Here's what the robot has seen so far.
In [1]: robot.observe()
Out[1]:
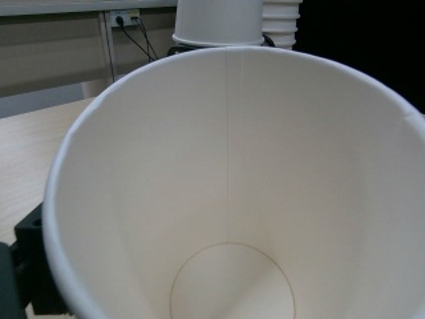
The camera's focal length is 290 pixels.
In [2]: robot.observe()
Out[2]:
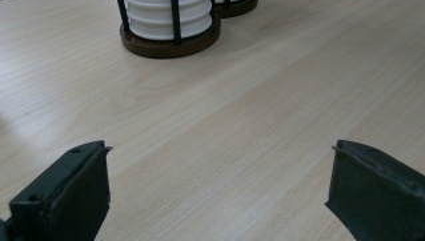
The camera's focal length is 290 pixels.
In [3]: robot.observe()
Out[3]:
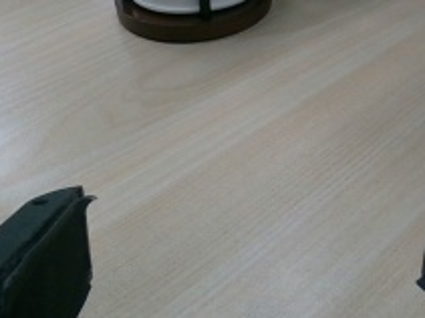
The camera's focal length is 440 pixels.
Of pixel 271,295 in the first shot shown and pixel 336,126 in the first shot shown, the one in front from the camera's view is pixel 336,126 in the first shot shown.
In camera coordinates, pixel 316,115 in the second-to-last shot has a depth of 220 mm.
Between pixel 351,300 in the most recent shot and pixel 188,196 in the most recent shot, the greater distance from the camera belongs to pixel 188,196 in the most recent shot.
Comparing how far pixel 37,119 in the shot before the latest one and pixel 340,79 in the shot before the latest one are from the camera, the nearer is pixel 37,119 in the shot before the latest one.
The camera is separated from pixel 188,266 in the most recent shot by 159 mm.
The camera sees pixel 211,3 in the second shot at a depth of 291 mm.
